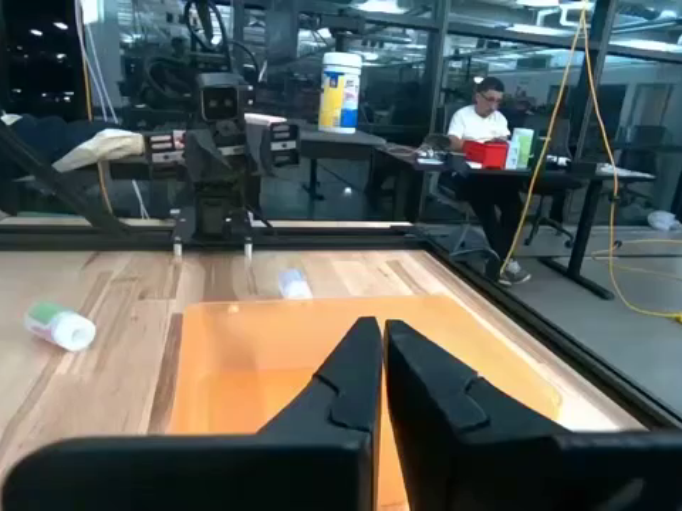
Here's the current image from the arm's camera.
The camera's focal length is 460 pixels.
[INFO] camera distance difference point column 526, row 183 vs point column 370, row 290 (m): 2.40
[INFO] depth at point column 351, row 180 (m): 3.68
[INFO] point column 392, row 155 vs point column 496, row 351 closest: point column 496, row 351
[INFO] dist point column 392, row 155 to point column 526, row 183 (m): 0.92
